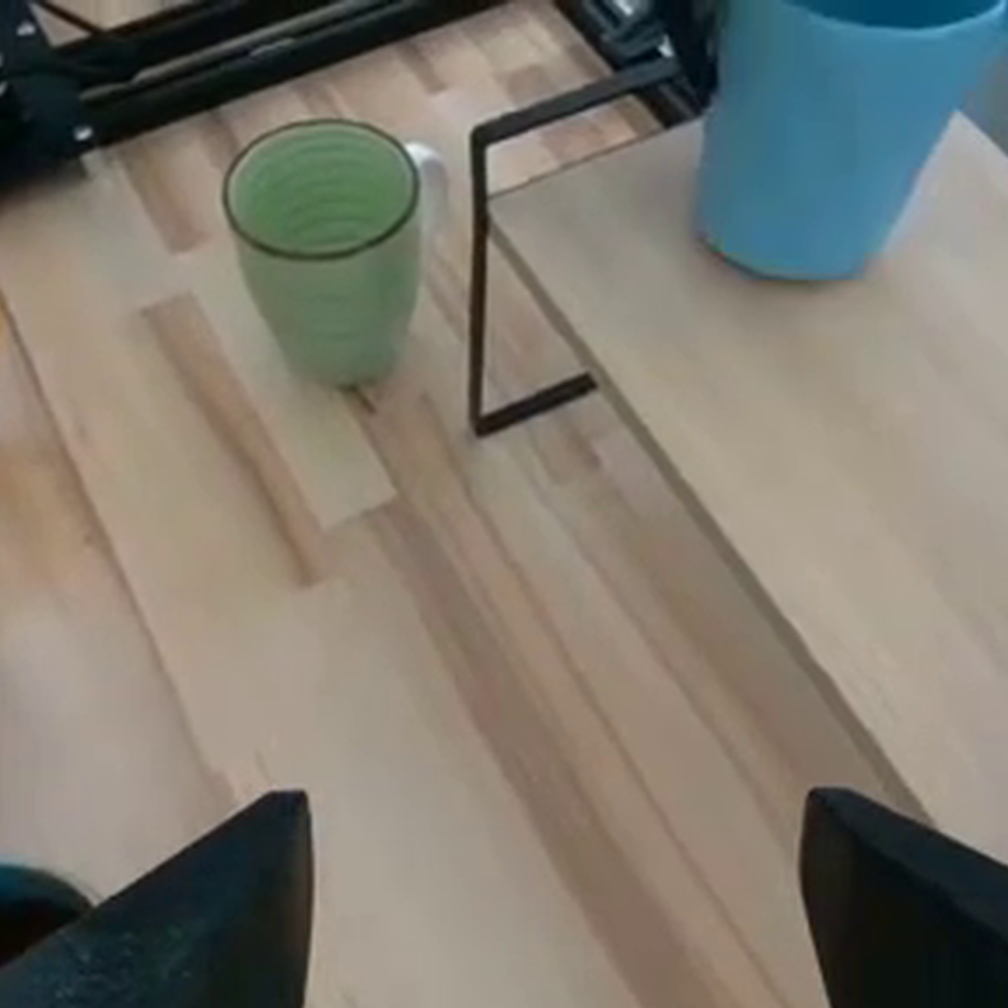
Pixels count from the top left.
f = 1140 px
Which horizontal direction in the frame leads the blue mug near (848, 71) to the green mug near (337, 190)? Left.
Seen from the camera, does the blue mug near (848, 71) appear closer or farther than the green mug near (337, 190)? Closer.
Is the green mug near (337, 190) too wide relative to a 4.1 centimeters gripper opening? Yes.
